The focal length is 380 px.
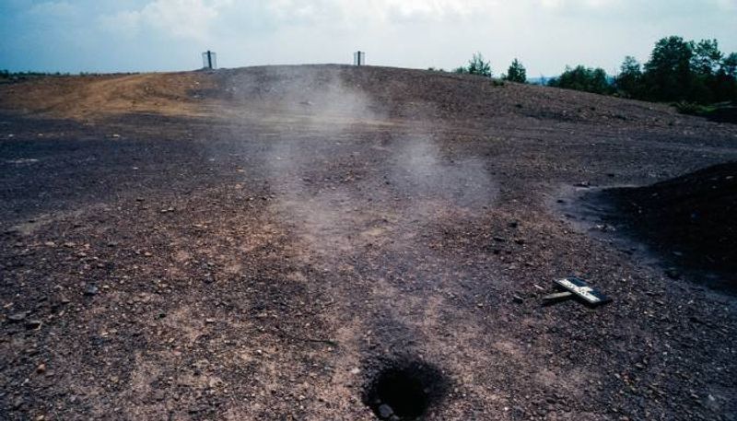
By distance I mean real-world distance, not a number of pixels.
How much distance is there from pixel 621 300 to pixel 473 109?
12.1 meters

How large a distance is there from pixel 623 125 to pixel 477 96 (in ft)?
18.0

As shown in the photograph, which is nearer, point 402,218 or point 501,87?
point 402,218

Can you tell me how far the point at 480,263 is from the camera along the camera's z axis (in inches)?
169

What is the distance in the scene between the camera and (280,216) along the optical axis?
17.1 ft

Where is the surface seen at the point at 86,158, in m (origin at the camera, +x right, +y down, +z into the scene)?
(-5.56, -1.02, 7.55)

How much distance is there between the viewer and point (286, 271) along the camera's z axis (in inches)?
157

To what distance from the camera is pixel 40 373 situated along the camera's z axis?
265 cm

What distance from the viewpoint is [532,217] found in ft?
18.1

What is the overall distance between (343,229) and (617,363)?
313cm

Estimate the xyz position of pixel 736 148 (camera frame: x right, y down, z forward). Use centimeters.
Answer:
(988, -166, 1030)

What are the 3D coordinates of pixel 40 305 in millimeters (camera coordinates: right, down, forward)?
(-2815, 813, 3289)

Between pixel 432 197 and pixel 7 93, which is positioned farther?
pixel 7 93

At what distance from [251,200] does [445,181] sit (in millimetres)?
3366

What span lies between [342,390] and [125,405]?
54.3 inches

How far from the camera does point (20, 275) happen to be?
366cm

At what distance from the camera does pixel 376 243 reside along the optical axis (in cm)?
461

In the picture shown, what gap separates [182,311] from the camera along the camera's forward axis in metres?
3.32

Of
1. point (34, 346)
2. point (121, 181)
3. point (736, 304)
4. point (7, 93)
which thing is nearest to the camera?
point (34, 346)

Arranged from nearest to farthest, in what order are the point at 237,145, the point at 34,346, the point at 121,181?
the point at 34,346 < the point at 121,181 < the point at 237,145

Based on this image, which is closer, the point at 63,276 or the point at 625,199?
the point at 63,276

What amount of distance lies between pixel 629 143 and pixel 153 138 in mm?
12589

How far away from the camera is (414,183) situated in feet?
22.2
